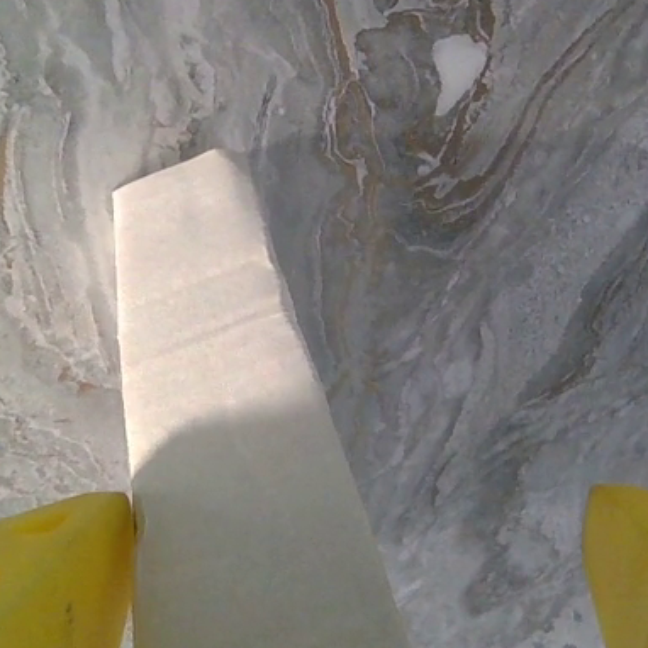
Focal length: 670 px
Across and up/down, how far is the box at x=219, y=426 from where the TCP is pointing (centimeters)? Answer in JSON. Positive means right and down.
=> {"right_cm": -2.0, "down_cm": -1.0}
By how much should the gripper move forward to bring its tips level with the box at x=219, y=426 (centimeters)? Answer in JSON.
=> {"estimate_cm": 0.9}
